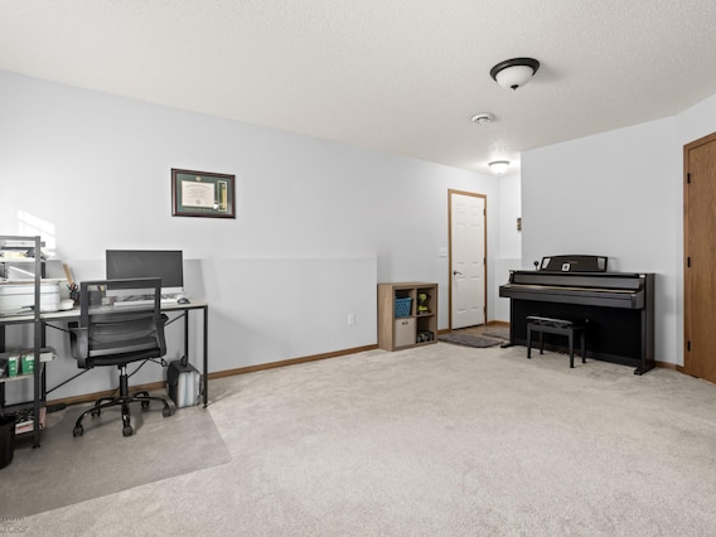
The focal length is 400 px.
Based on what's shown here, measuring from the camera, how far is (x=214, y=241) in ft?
12.7

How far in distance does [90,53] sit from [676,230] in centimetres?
522

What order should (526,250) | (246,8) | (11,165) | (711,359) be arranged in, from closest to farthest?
(246,8), (11,165), (711,359), (526,250)

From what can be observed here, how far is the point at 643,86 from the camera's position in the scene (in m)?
3.27

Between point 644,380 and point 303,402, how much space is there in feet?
10.1

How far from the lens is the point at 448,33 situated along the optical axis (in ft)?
8.18

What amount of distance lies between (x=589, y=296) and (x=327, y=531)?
11.5 feet

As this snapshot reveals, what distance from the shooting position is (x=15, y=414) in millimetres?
2453

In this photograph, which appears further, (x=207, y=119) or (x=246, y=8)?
(x=207, y=119)

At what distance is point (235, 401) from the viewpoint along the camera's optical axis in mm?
3187

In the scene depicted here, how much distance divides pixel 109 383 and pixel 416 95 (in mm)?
3508

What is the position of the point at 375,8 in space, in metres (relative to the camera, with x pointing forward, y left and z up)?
(2.24, -0.09, 1.45)

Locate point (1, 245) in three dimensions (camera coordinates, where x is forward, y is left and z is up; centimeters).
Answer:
(273, 243, 16)

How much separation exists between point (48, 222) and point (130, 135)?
0.96 meters

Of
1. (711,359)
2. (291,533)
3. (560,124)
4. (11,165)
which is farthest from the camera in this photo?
(560,124)

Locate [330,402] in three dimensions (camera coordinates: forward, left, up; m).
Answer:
(3.13, 0.21, -1.04)

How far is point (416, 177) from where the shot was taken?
5.61m

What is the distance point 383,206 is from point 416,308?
139 cm

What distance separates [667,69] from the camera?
2.98 meters

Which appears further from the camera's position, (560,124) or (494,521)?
(560,124)

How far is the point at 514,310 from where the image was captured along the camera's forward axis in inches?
201

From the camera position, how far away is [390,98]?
3.50 metres

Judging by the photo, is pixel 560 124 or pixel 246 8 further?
pixel 560 124
